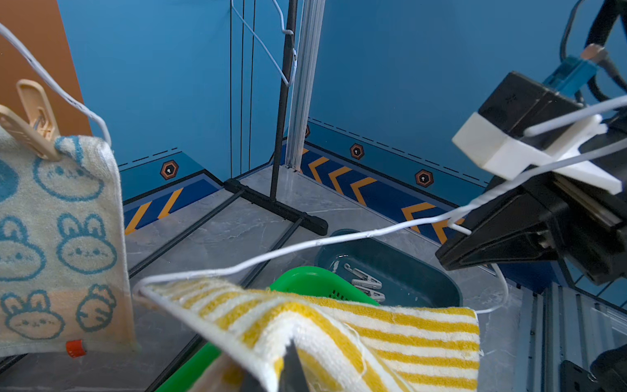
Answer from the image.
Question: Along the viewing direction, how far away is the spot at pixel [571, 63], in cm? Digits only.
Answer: 16.4

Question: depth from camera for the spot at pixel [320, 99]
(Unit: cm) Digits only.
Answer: 87.7

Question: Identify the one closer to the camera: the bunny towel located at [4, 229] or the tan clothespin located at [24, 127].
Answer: tan clothespin

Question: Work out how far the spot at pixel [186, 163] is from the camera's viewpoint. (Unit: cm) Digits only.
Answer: 63.3

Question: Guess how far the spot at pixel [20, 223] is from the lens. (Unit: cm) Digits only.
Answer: 18.7

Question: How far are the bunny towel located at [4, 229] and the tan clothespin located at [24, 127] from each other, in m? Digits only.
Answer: 0.099

